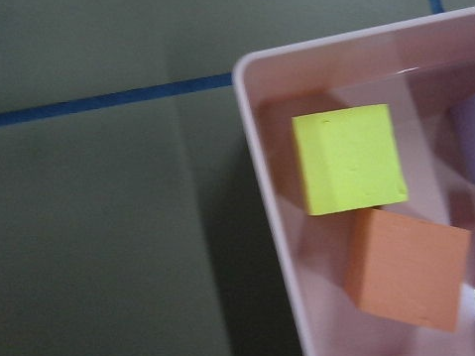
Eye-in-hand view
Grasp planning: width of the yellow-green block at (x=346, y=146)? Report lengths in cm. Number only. 6
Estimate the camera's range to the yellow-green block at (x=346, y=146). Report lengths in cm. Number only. 29
